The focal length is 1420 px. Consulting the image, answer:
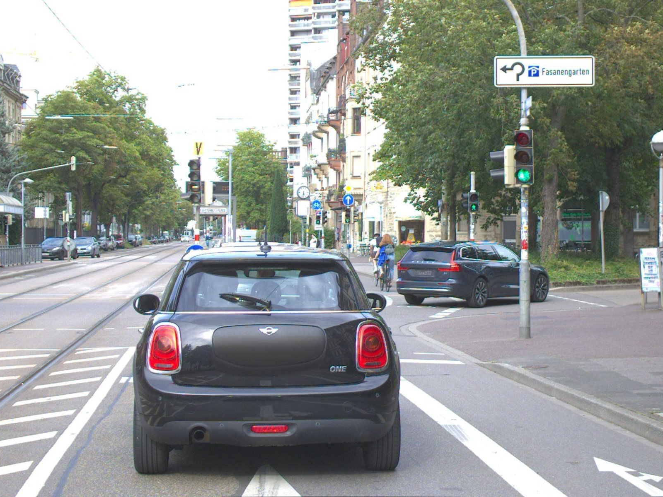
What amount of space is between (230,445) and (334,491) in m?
0.78

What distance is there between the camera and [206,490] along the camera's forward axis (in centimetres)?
867

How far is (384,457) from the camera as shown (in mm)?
8574

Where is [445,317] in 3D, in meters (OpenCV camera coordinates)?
(2.27, 1.37, 28.38)

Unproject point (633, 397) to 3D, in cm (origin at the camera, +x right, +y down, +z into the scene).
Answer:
(278, 136, 1306)

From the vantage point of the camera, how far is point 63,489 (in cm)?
854

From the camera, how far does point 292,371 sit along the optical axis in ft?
27.7

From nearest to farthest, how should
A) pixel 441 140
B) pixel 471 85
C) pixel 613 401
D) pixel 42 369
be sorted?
1. pixel 613 401
2. pixel 42 369
3. pixel 471 85
4. pixel 441 140

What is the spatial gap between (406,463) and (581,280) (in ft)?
106

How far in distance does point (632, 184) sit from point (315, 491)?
42.1 metres

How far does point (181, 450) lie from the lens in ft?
27.5

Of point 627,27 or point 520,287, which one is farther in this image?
point 627,27

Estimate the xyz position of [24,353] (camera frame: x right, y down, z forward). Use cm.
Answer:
(-405, 137, 1874)

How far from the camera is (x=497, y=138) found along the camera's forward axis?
4162cm

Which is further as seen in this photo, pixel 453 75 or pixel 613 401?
pixel 453 75

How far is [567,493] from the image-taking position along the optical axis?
863cm

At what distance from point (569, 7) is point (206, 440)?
37.7 meters

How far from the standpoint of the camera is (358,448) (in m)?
8.30

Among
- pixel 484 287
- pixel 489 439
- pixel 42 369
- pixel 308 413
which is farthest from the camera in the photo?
pixel 484 287

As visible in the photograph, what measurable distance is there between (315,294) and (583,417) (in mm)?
4444

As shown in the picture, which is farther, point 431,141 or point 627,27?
point 431,141

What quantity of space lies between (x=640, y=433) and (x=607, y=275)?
31.0 metres

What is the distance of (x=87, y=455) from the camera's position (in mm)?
9766
